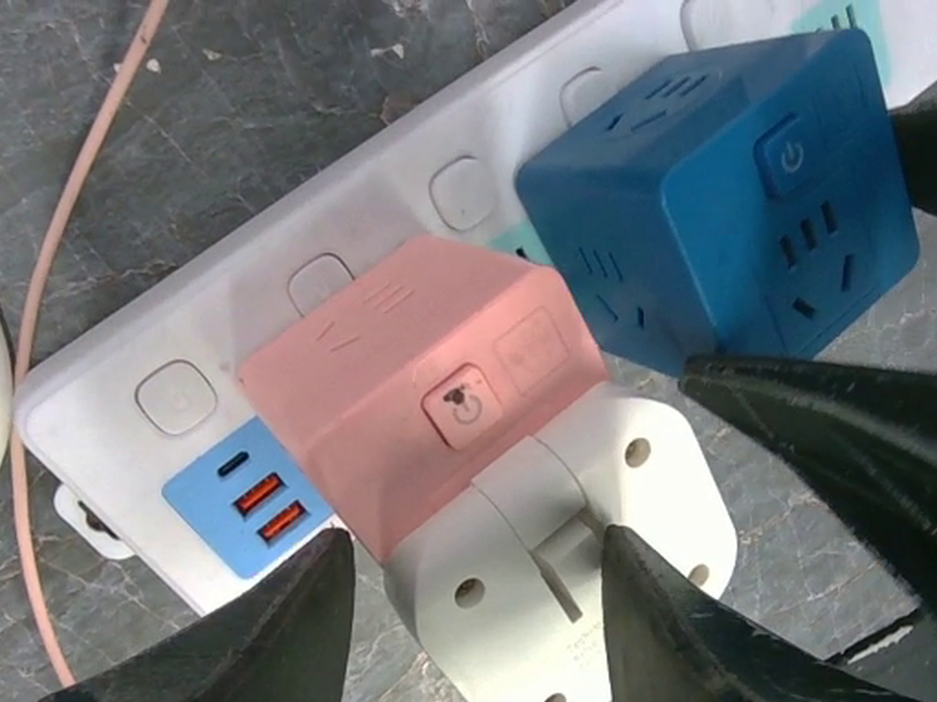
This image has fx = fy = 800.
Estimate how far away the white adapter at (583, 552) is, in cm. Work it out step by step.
Physical size ≈ 6.4 cm
Opposite edges: (445, 674), (701, 451)
Apparent size = √((701 - 445)² + (674 - 451)²) = 340 px
Distance = focal length · physical size / apparent size = 800 · 6.4 / 340 = 15.1 cm
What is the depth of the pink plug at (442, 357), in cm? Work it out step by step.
Physical size ≈ 5.7 cm
Opposite edges: (304, 469), (553, 269)
Apparent size = √((553 - 304)² + (469 - 269)²) = 319 px
Distance = focal length · physical size / apparent size = 800 · 5.7 / 319 = 14.3 cm
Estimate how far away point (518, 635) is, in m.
0.146
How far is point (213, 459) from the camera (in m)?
0.186
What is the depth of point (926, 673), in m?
0.427
